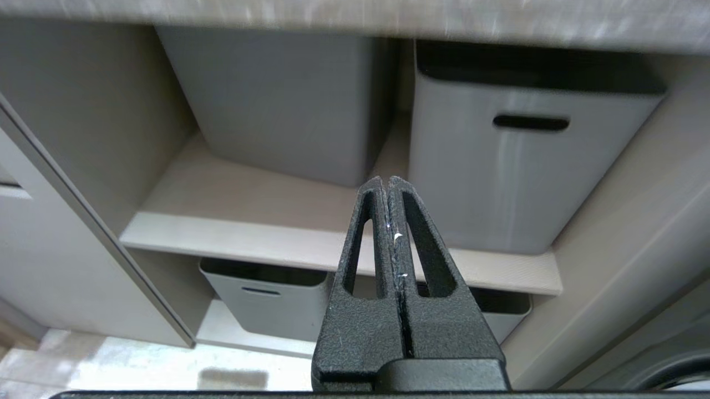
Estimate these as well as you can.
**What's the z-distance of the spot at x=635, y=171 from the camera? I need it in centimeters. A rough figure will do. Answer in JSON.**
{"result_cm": 42}

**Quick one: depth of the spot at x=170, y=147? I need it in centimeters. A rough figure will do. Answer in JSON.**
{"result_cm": 73}

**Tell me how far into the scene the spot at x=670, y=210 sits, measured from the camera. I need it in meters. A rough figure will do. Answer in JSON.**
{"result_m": 0.37}

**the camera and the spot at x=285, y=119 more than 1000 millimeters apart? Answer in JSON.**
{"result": false}

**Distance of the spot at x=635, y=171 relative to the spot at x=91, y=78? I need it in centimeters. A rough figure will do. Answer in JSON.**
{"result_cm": 74}

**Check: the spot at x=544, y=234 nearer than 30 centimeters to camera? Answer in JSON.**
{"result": false}

